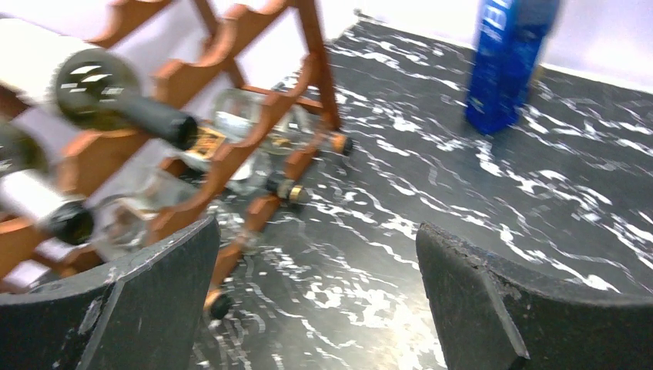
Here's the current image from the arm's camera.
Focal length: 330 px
Rotate the picture 270 degrees clockwise. Does the blue bottle at 515,19 end up below or above the wine bottle at 64,75?
A. above
B. below

A. above

If a tag for the gripper must sit beside it facing away from the wine bottle at 64,75, should it go on the gripper's left or right side?
A. right
B. left

A. right

Suppose you trimmed away the right half of the picture. Would most of the blue bottle at 515,19 remain?
A. yes
B. no

B. no

